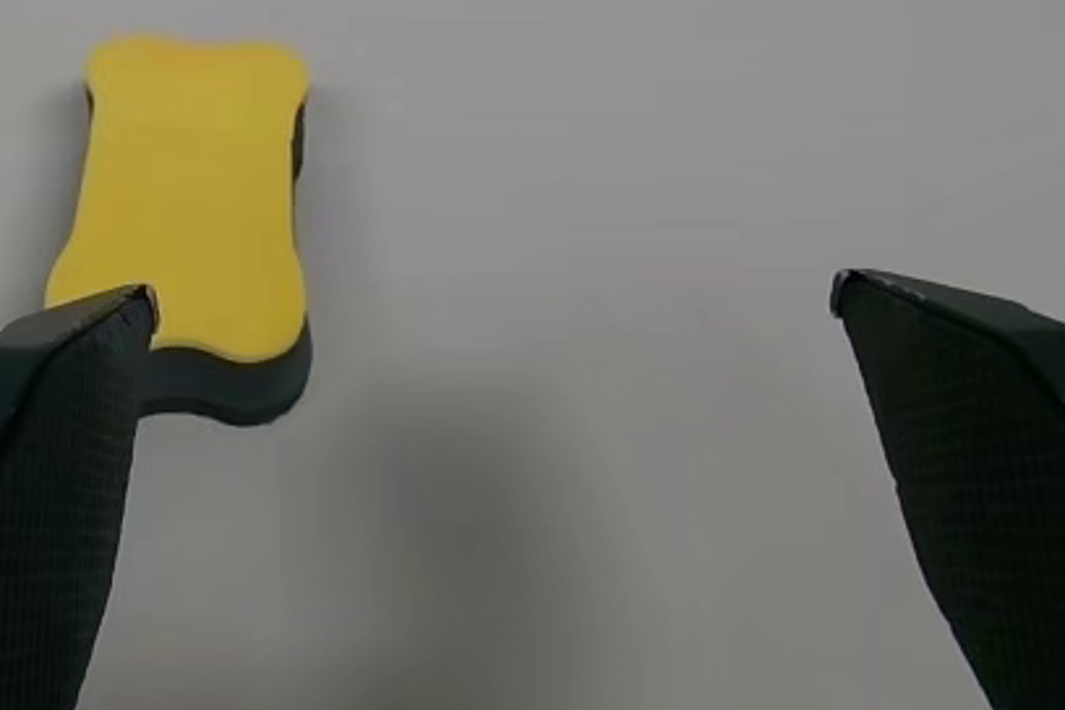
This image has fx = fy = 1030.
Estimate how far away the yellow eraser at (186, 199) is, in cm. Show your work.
Real size ≈ 3.1 cm
Edges: (78, 194), (292, 205)
Apparent size = √((292 - 78)² + (205 - 194)²) = 214 px
Depth = focal length × real size / apparent size = 1030 × 3.1 / 214 = 14.9 cm
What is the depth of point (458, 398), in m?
0.150
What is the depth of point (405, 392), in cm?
15.0
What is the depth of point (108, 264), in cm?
13.9
